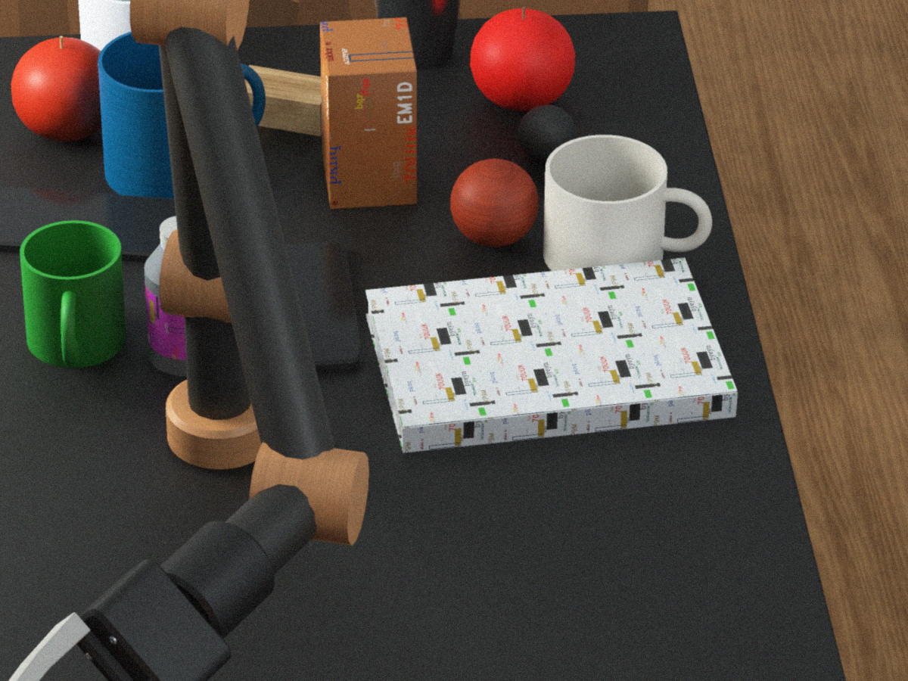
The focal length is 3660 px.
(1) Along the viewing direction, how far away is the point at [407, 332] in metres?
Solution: 2.65 m
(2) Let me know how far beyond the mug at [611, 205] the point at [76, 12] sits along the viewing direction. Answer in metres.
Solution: 0.58 m
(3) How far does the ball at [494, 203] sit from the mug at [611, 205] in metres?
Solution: 0.10 m
